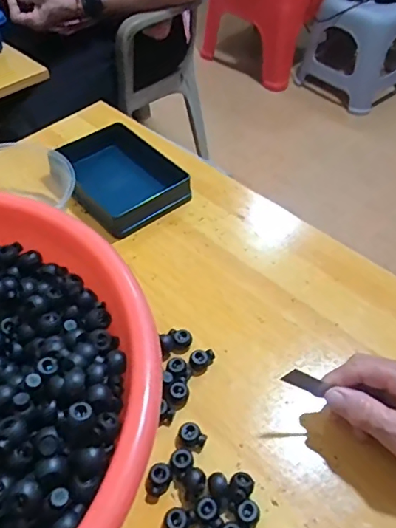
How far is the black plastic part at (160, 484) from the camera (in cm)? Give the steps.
Edge pixels: (164, 463), (152, 502)
True span ≈ 3.0 cm
Span in pixels = √((164 - 152)² + (502 - 463)²) = 41 px
Focal length ≈ 490 px
Depth = focal length × true span / span in pixels = 490 × 3.0 / 41 = 35.9 cm
